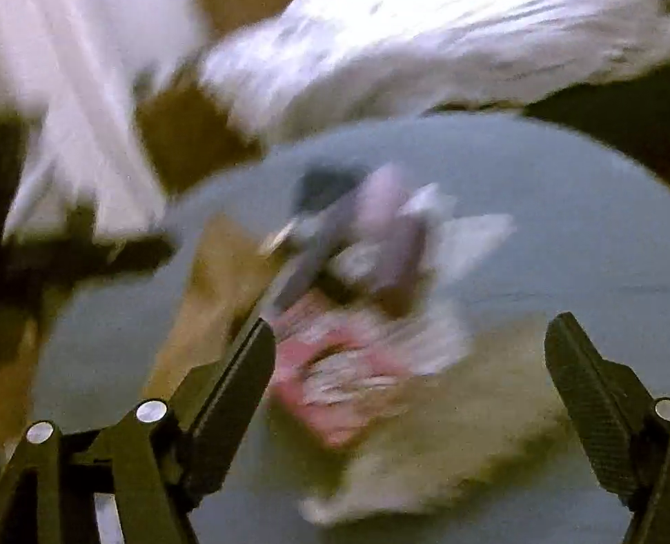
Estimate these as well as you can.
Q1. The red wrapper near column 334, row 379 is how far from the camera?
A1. Roughly 19.5 cm from the viewpoint.

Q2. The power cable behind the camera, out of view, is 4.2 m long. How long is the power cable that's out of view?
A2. The power cable is 4.2 m long.

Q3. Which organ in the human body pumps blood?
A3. The heart

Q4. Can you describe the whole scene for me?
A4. A blurry view shows a cluttered pile of items, including red, purple, white and brown ones, on a rounded blue-grey surface. Two black gripper fingers reach in from the bottom corners, and there is some crumpled white material in the background.

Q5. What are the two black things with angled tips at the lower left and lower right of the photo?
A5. They look like the two fingers of a gripper.

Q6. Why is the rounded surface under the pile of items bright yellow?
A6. The rounded surface isn't yellow; it is a bluish grey.

